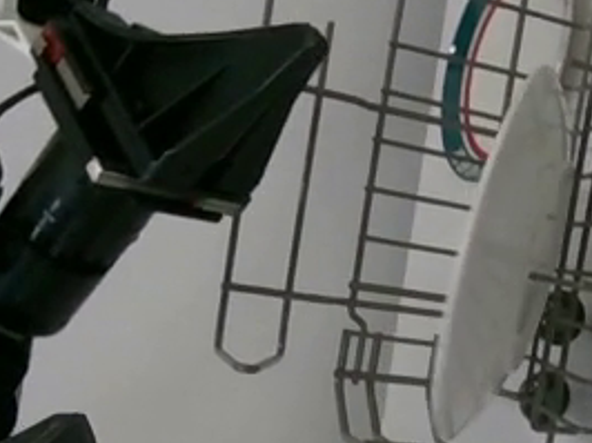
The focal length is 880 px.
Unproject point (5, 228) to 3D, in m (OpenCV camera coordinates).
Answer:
(-0.131, 0.004, 0.409)

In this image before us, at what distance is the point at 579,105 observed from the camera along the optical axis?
1.938ft

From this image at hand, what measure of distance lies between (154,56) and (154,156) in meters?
0.048

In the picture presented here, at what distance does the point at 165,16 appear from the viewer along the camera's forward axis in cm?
91.5

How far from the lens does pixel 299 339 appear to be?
942 mm

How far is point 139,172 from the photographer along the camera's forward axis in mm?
356

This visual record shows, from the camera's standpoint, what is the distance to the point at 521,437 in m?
0.594

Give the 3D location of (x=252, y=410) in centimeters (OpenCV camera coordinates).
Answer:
(-4.6, 20.3, 92.8)

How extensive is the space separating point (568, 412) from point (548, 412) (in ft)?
0.061

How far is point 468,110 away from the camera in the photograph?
762 millimetres

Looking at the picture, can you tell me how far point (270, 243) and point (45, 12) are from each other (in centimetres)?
53.5

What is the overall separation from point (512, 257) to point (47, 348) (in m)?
0.603

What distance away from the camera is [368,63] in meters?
0.966

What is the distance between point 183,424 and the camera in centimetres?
91.1

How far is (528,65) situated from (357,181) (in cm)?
30.6

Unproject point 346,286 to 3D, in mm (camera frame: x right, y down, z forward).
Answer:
(55, 71, 955)

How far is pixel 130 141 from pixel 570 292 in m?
0.318

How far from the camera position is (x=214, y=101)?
0.358m
